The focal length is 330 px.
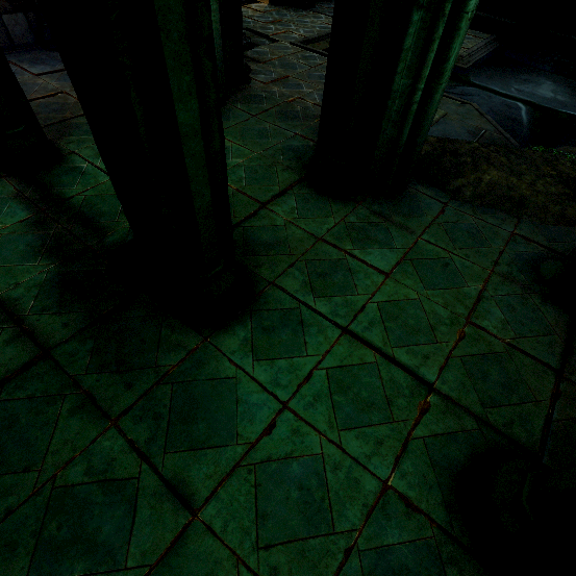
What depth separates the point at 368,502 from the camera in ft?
6.70

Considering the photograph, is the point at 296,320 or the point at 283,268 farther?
the point at 283,268

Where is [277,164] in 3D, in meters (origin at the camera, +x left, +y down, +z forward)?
(0.13, -1.60, 4.31)

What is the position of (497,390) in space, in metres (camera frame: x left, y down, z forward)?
(-1.63, 0.80, 2.53)

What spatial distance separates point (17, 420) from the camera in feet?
7.38

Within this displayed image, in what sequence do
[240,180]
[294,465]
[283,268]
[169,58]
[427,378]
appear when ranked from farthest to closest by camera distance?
[240,180], [283,268], [427,378], [294,465], [169,58]

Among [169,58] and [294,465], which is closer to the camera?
[169,58]

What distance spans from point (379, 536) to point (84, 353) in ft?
7.63

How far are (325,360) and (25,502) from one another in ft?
6.57

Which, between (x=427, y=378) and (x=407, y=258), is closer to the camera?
(x=427, y=378)

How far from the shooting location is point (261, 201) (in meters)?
3.80

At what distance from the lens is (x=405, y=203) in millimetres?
4002

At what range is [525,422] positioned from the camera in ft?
7.80

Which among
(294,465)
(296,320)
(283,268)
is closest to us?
(294,465)

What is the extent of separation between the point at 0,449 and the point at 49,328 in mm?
867

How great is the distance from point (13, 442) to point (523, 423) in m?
3.44

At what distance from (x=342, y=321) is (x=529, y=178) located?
354 cm

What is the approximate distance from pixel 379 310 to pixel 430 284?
680 millimetres

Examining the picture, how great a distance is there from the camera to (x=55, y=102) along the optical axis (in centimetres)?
500

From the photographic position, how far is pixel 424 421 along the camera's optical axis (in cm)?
233

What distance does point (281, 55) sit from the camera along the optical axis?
24.9 ft

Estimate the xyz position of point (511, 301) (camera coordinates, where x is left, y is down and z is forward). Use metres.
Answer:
(-2.13, 0.13, 3.07)

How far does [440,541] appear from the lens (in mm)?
1923
